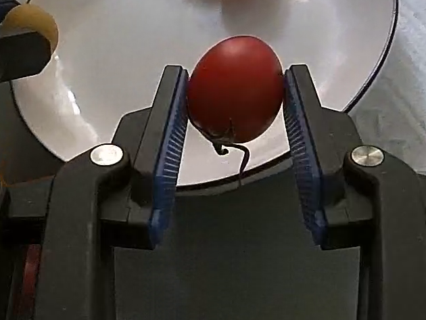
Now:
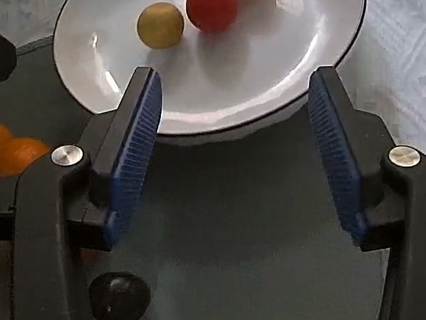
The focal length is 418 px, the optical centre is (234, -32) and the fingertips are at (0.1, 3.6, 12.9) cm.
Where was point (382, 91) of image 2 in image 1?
[413, 125]
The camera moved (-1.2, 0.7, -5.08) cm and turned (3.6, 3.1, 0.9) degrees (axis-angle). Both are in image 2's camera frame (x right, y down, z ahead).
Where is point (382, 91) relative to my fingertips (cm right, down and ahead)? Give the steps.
Match in image 1: (413, 125)
Lens distortion: too large to triangulate
Estimated depth ≈ 19.3 cm
Right of the camera ≈ 7.4 cm
Down from the camera ≈ 6.2 cm
Offset = (right, down, depth) − fingertips = (7.4, 6.2, 19.3) − (0.1, 3.6, 12.9) = (7.3, 2.6, 6.4) cm
Is that point where the fingertips would close? no
